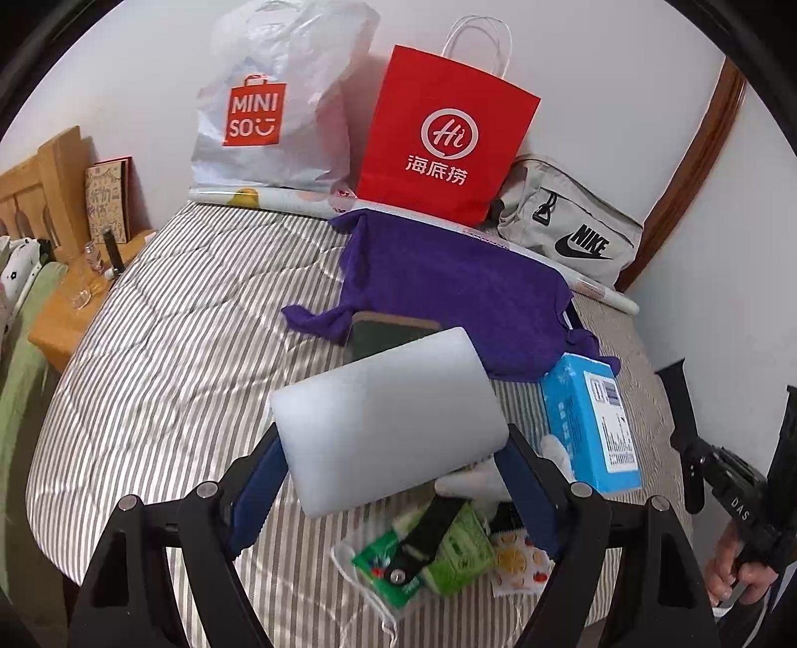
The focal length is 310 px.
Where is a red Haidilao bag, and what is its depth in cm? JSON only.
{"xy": [449, 127], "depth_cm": 35.9}
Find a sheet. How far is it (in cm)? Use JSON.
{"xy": [164, 390], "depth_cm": 21.4}
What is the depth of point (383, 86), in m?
0.312
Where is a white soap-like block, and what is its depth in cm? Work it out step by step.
Location: (377, 426)
Edge pixels: (366, 357), (411, 486)
Size in pixels = sqrt((411 - 366)**2 + (486 - 357)**2) = 137 px
Physical size ~ 4.9 cm
Distance = focal length * physical size / size in pixels = 310 * 4.9 / 137 = 11.1 cm
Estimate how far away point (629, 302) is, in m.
0.522
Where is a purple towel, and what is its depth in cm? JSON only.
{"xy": [402, 266], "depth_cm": 38.5}
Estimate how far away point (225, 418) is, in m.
0.221
